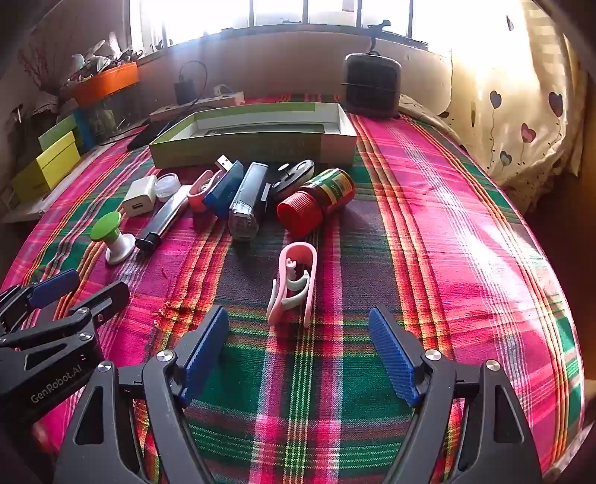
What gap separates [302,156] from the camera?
0.755 feet

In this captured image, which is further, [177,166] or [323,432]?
[177,166]

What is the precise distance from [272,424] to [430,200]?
0.224m

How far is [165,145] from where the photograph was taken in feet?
0.705

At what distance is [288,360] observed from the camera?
4.18 inches

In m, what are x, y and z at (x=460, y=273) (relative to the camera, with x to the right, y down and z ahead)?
(0.121, 0.018, 0.137)

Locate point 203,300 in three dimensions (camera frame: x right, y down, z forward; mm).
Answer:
(-56, 31, 129)

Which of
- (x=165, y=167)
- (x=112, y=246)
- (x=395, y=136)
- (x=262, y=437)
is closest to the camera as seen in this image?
(x=262, y=437)

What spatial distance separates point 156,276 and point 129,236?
61 mm

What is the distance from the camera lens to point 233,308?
0.126 m

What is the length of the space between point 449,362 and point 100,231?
226 mm

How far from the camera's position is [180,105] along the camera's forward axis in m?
0.451

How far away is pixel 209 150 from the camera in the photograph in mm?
224

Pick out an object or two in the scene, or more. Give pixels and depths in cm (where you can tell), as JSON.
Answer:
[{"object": "heart-print curtain", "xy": [521, 112]}, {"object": "black heater", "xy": [371, 85], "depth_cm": 33.6}, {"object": "open green cardboard box", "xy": [253, 143], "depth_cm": 22.0}, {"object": "red-capped bottle", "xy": [316, 198], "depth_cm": 15.0}]

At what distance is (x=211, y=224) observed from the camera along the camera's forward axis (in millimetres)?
174

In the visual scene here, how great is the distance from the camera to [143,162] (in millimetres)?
272

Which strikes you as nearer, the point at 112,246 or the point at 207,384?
the point at 207,384

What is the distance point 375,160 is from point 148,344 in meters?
0.278
